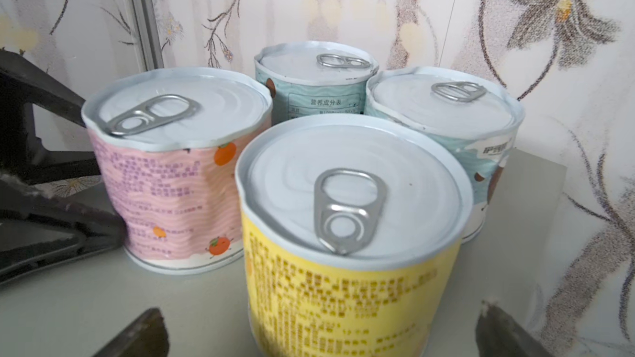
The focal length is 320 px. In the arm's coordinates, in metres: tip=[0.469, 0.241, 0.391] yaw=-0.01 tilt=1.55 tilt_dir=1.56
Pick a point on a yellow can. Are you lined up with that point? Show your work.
Yellow can: at (355, 195)
Spot straight below the gripper: (317, 328)
Gap right in the image ≈ 0.010 m
Gap up in the image ≈ 0.022 m
Image right, in the arm's axes = (cos(yaw), sin(yaw)) = (cos(-0.01), sin(-0.01)) = (1.000, -0.010)
Image up, in the arm's axes = (-sin(yaw), cos(yaw)) = (0.010, 1.000)
Move = gap right × image right + gap up × image up = 0.010 × (1.000, -0.010) + 0.022 × (0.010, 1.000) = (0.010, 0.022) m
Goal = tip + move = (0.469, 0.241) + (0.010, 0.022) = (0.479, 0.263) m
Length of the move = √(0.010² + 0.022²) = 0.024 m
Lined up (within 0.02 m)? 0.024 ≥ 0.02, so no
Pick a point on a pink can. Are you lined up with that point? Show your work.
Pink can: at (173, 123)
Spot straight below the gripper: (317, 328)
Gap right in the image ≈ -0.058 m
Gap up in the image ≈ 0.054 m
Image right, in the arm's axes = (cos(yaw), sin(yaw)) = (cos(-0.01), sin(-0.01)) = (1.000, -0.010)
Image up, in the arm's axes = (-sin(yaw), cos(yaw)) = (0.010, 1.000)
Move = gap right × image right + gap up × image up = -0.058 × (1.000, -0.010) + 0.054 × (0.010, 1.000) = (-0.057, 0.055) m
Goal = tip + move = (0.469, 0.241) + (-0.057, 0.055) = (0.412, 0.296) m
Length of the move = √((-0.057)² + 0.055²) = 0.079 m
Lined up (within 0.02 m)? 0.079 ≥ 0.02, so no
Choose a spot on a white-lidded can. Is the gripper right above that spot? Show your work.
White-lidded can: at (444, 103)
Spot straight below the gripper: (317, 328)
Gap right in the image ≈ 0.060 m
Gap up in the image ≈ 0.090 m
Image right, in the arm's axes = (cos(yaw), sin(yaw)) = (cos(-0.01), sin(-0.01)) = (1.000, -0.010)
Image up, in the arm's axes = (-sin(yaw), cos(yaw)) = (0.010, 1.000)
Move = gap right × image right + gap up × image up = 0.060 × (1.000, -0.010) + 0.090 × (0.010, 1.000) = (0.061, 0.089) m
Goal = tip + move = (0.469, 0.241) + (0.061, 0.089) = (0.530, 0.330) m
Length of the move = √(0.061² + 0.089²) = 0.108 m
Lined up (within 0.02 m)? 0.108 ≥ 0.02, so no
